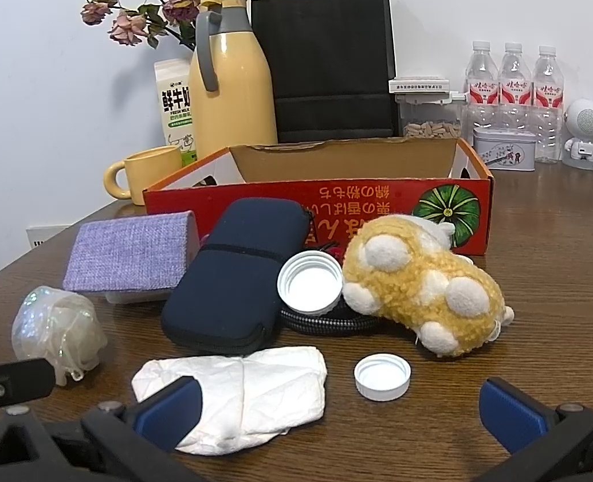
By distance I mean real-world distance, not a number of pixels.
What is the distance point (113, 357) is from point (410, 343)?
20.1 centimetres

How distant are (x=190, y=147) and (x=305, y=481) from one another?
0.712m

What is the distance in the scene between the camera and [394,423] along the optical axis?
0.191 meters

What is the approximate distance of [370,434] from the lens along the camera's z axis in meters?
0.187

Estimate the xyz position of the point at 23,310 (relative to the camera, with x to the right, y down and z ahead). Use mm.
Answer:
(-181, 40, 236)

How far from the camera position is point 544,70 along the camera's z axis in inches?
25.27

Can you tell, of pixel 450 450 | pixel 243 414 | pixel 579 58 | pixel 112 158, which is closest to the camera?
pixel 450 450

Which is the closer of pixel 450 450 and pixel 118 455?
pixel 118 455

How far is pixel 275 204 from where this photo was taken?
33.0 cm

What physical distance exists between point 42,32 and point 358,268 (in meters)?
1.260

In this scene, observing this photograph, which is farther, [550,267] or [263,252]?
[550,267]

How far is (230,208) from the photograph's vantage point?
33.4 cm

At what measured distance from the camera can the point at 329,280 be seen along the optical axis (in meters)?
0.265

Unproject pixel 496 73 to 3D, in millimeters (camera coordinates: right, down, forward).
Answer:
(361, -322, 688)

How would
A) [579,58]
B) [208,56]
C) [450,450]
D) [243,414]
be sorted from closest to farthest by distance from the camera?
[450,450] < [243,414] < [208,56] < [579,58]

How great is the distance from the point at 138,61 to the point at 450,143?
0.779 m

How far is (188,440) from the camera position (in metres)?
0.185

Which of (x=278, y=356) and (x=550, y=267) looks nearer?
(x=278, y=356)

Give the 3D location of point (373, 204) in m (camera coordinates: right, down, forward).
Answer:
(0.064, -0.031, 0.354)

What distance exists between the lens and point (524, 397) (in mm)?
99

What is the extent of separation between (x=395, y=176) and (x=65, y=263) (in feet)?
1.434

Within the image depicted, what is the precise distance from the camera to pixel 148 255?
0.301 meters

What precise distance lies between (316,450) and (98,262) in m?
0.214
